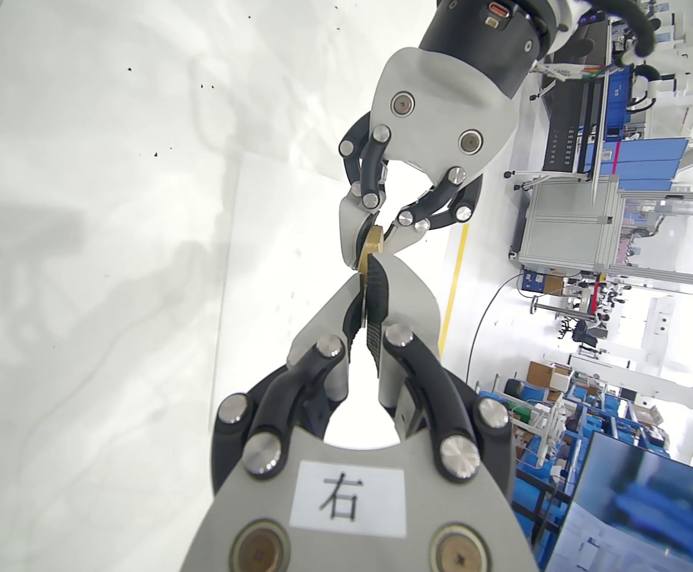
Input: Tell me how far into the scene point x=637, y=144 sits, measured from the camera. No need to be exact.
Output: 4.1 m
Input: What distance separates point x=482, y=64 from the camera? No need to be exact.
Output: 0.1 m
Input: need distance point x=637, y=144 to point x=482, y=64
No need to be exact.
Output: 7.1 m
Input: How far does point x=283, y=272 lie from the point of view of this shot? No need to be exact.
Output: 0.3 m
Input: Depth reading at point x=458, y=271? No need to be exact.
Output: 2.1 m
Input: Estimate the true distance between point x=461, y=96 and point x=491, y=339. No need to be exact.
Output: 3.3 m
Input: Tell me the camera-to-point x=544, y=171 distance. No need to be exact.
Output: 2.2 m
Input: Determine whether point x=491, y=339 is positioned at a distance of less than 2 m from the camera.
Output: nope
